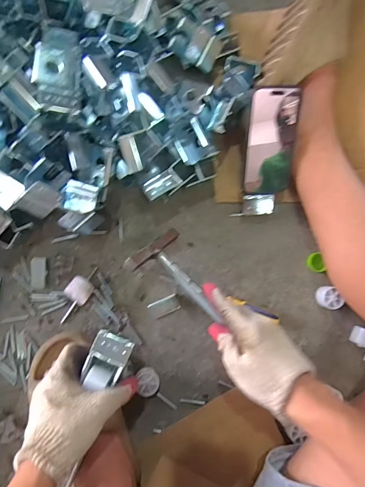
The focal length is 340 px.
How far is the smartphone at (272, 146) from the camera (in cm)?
48.1
